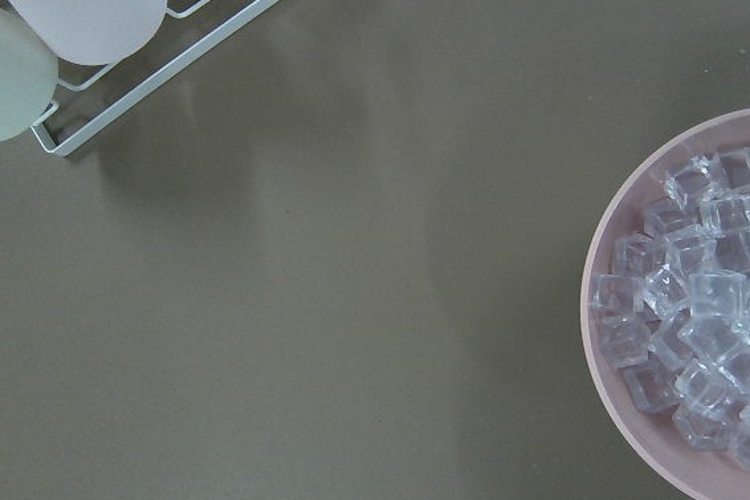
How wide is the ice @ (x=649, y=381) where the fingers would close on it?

about 2.5 cm

